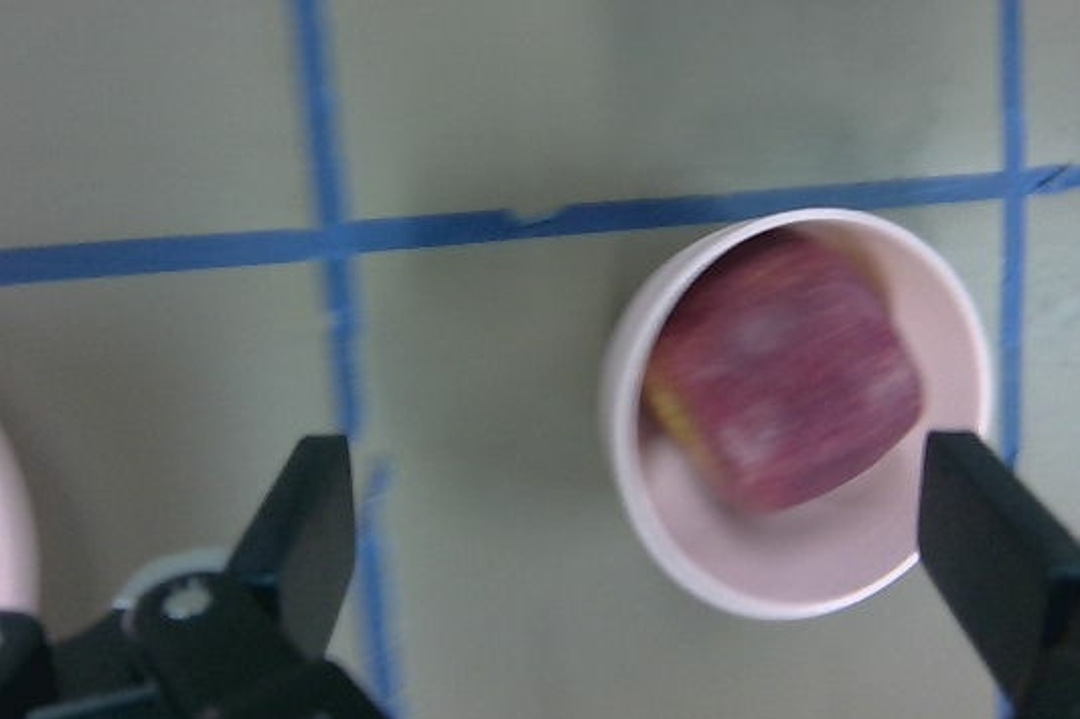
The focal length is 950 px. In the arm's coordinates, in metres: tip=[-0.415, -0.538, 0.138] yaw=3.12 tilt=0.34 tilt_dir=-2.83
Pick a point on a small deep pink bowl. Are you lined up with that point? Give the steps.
Small deep pink bowl: pixel (813, 557)
Going straight down, the gripper lands at: (468, 321)
Offset right in the image: about 0.097 m
Offset up in the image: about -0.072 m
Image right, in the arm's axes = (cos(yaw), sin(yaw)) = (cos(3.12), sin(3.12)) = (-1.000, 0.022)
Image up, in the arm's axes = (-sin(yaw), cos(yaw)) = (-0.022, -1.000)
Move = offset right * image right + offset up * image up = 0.097 * (-1.000, 0.022) + (-0.072) * (-0.022, -1.000) = (-0.095, 0.074) m
Goal = tip + move = (-0.415, -0.538) + (-0.095, 0.074) = (-0.510, -0.464) m
Length of the move = sqrt((-0.095)^2 + 0.074^2) = 0.120 m
Lined up (within 0.02 m)? 0.120 >= 0.02, so no
